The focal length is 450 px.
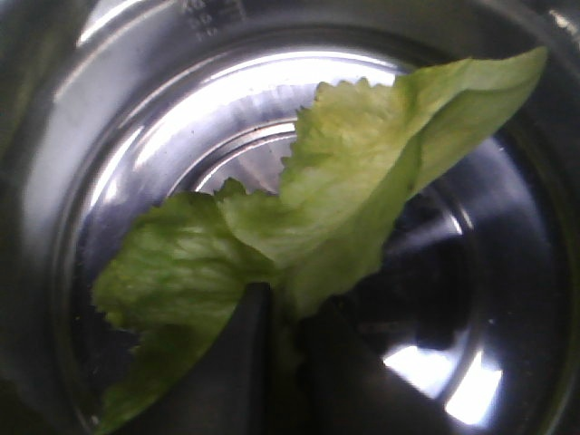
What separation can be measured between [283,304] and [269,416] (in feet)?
0.08

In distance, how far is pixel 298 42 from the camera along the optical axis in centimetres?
15.0

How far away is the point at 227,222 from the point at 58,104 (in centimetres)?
7.2

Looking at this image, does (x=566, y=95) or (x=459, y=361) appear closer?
(x=566, y=95)

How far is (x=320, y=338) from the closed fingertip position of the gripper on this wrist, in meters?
0.03

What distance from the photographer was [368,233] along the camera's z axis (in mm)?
103

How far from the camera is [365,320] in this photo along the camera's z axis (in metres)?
0.14

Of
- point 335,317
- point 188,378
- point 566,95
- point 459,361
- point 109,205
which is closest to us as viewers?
point 188,378

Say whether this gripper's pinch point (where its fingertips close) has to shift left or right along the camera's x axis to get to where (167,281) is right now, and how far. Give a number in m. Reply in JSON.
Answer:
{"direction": "left", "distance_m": 0.030}

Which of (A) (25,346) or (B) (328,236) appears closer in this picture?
(B) (328,236)

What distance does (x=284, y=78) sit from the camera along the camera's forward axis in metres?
0.15

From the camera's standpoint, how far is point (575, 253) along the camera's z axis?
0.13 m

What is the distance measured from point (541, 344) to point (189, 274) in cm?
10.3

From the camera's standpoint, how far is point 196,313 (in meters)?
0.12

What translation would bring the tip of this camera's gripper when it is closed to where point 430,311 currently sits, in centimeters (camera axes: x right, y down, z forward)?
(4.7, 0.4, 1.9)

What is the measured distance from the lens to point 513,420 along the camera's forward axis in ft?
0.43

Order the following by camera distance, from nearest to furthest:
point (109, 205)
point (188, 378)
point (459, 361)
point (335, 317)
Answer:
point (188, 378), point (335, 317), point (459, 361), point (109, 205)

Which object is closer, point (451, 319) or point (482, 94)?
point (482, 94)

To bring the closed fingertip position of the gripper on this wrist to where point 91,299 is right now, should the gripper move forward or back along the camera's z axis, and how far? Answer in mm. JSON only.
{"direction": "forward", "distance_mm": 24}

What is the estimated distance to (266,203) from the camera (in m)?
0.11

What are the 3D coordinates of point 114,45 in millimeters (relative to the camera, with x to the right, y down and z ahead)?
(-48, -46, 133)

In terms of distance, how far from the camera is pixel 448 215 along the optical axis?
140 millimetres

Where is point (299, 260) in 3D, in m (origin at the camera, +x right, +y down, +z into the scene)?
(0.005, 0.014, 0.108)

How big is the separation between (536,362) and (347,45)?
112 millimetres

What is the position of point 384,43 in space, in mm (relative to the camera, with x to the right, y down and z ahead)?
(33, -49, 140)

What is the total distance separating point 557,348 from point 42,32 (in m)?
0.17
